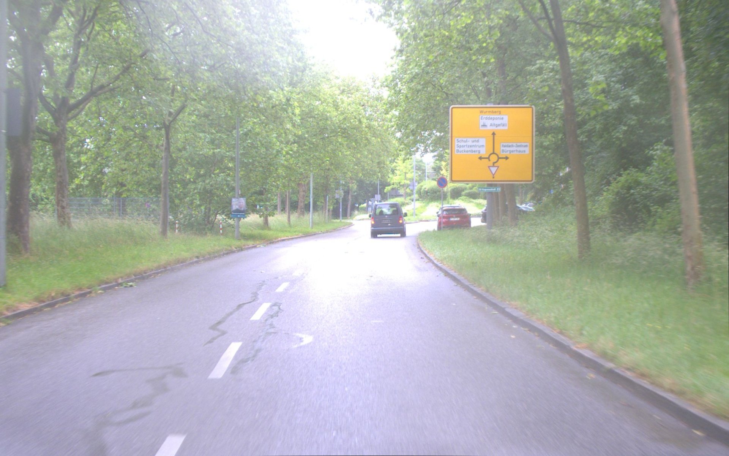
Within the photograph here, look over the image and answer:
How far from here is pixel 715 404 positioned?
9.62 m

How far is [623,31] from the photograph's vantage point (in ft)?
96.6

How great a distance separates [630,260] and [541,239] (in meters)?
13.3

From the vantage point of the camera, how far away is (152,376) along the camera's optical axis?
1218 cm

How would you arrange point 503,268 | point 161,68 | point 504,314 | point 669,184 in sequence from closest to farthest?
1. point 504,314
2. point 503,268
3. point 669,184
4. point 161,68

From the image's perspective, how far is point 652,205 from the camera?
33.0 meters

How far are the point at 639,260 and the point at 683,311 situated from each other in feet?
34.0

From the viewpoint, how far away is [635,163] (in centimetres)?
3885

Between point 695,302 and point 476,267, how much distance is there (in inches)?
454

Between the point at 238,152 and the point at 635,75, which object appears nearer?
the point at 635,75

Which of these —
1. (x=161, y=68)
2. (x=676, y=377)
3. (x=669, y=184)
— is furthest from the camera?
(x=161, y=68)

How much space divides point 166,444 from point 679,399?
413cm

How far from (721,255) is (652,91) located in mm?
19988

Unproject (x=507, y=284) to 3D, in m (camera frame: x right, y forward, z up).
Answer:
(2.54, 22.77, -1.06)

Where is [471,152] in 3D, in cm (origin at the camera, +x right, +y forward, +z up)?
(358, 4249, 230)

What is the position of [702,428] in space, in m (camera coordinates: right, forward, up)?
(2.45, 9.35, -1.46)

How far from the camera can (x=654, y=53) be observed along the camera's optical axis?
1528 inches

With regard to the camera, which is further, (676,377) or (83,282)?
(83,282)

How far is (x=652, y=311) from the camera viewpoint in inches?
633

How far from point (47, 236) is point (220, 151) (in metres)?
19.7

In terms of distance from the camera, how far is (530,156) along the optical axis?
42.3 m

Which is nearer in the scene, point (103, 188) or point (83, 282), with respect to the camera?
point (83, 282)

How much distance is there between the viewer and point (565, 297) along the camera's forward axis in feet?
63.4
